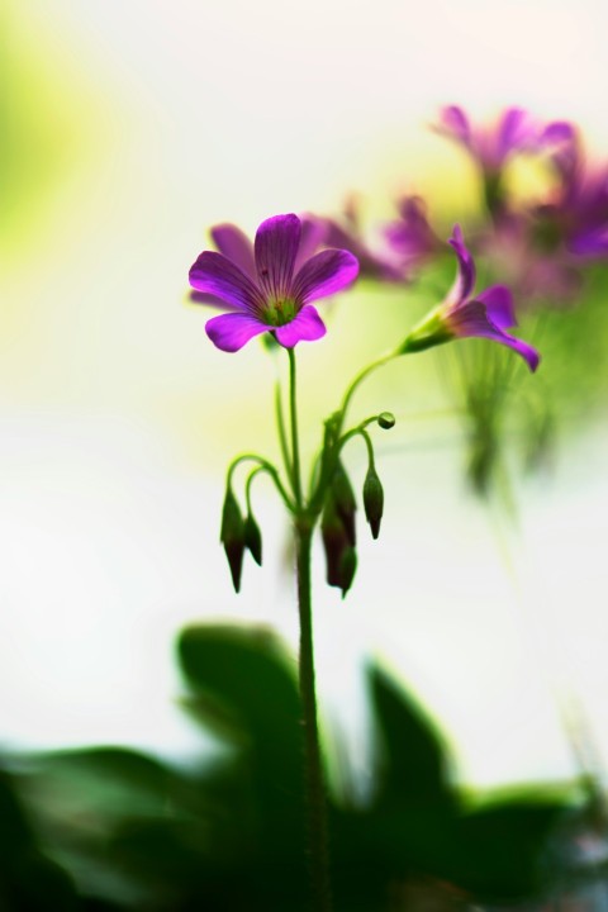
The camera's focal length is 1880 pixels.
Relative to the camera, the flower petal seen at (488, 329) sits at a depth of 19.8cm.
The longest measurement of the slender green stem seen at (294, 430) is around 1.6cm.
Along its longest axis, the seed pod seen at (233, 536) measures 1.1cm.
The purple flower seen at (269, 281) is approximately 1.7cm in width.
